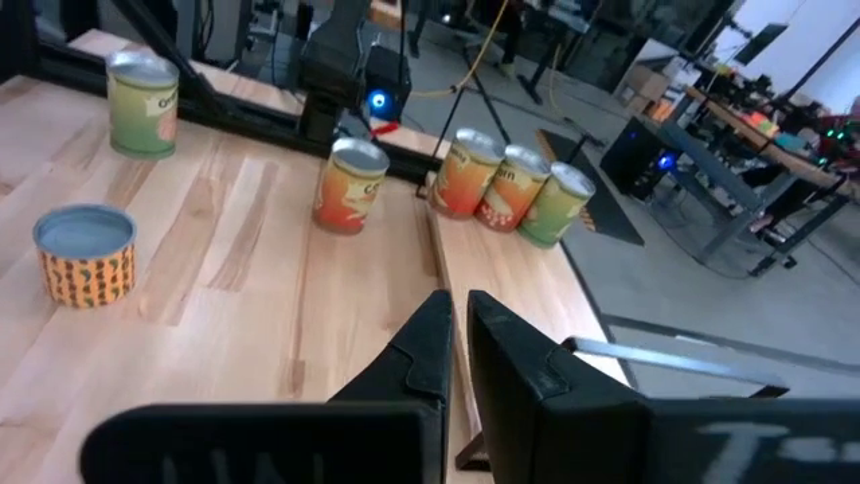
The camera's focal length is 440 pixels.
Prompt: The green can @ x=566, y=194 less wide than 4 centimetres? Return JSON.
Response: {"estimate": false}

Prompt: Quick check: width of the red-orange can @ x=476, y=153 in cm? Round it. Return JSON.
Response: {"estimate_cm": 6}

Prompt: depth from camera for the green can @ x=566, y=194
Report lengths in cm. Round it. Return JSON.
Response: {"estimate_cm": 56}

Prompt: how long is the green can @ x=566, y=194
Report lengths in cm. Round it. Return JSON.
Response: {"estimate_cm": 11}

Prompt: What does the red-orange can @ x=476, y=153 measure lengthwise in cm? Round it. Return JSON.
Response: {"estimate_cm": 11}

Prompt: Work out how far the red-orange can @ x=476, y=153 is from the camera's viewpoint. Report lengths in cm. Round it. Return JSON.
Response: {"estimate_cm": 52}

